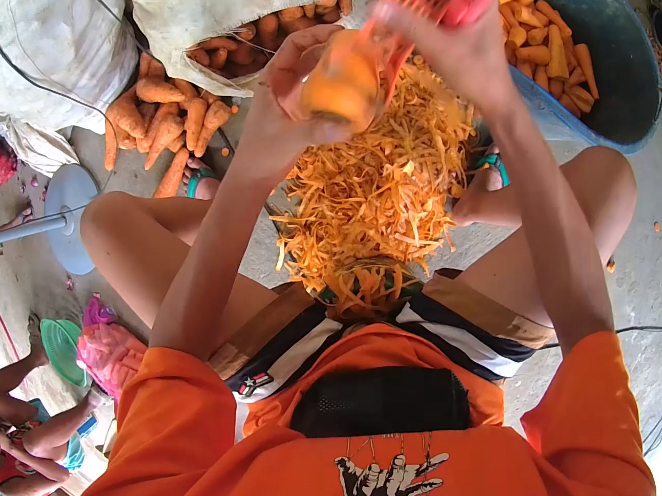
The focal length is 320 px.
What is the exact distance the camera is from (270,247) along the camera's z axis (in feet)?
2.752

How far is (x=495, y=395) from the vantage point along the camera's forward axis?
0.341 meters

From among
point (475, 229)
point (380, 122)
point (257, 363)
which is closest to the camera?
point (257, 363)

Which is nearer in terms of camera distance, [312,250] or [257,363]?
[257,363]

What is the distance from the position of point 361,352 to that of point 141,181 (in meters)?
0.850

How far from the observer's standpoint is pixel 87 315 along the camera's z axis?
3.146ft

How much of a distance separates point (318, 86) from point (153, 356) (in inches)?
11.64

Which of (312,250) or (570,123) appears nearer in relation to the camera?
(570,123)

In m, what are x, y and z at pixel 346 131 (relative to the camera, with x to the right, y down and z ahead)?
(0.011, -0.079, 0.205)

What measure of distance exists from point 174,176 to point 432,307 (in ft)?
2.368

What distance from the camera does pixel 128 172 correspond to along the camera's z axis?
841 millimetres

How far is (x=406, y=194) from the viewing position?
2.280ft

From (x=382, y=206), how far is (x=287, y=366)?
42.8 centimetres

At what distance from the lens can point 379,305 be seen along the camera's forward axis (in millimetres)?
506

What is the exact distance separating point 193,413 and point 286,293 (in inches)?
9.09

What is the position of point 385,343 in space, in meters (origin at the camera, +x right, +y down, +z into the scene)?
(0.069, 0.120, 0.384)

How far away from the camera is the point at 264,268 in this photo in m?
0.847

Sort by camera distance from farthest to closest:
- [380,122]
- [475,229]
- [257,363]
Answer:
1. [475,229]
2. [380,122]
3. [257,363]

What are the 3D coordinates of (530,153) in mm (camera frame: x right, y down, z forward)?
(164, -75, 213)

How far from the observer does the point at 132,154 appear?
0.819 metres

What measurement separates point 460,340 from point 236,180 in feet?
1.071

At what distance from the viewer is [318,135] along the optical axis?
21.6cm

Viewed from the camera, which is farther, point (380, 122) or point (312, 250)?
point (312, 250)
